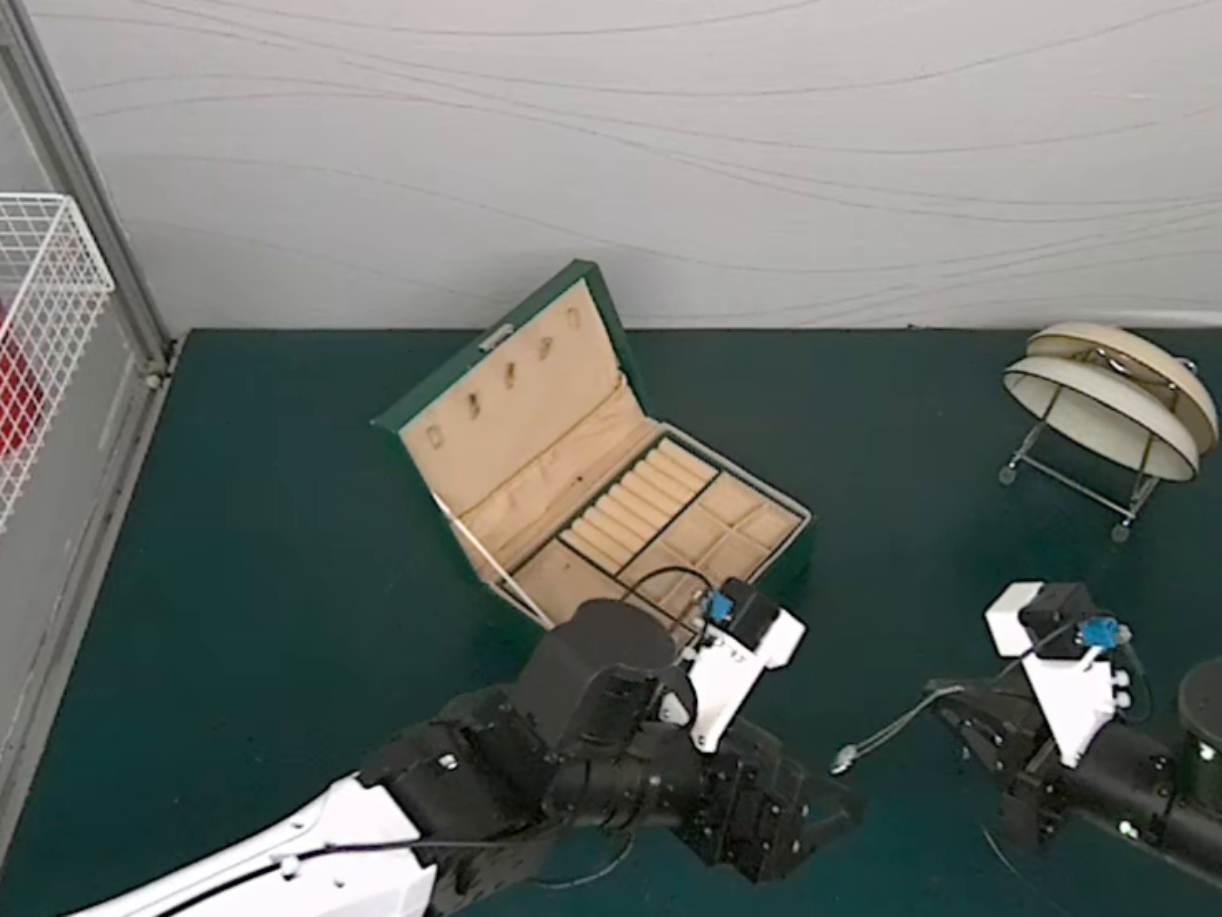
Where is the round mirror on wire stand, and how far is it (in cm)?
(1119, 416), 94.5 cm
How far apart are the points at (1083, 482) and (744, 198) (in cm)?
40.8
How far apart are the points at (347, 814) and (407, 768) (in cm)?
3.8
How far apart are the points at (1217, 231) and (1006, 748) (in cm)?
71.2
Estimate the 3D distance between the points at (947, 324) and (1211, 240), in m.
0.265
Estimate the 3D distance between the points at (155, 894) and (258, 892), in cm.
3.9
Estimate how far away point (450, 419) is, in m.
0.943
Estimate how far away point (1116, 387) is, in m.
0.967
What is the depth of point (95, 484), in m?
1.180
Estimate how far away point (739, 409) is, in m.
1.096
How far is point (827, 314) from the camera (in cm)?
126.7
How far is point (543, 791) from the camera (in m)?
0.598
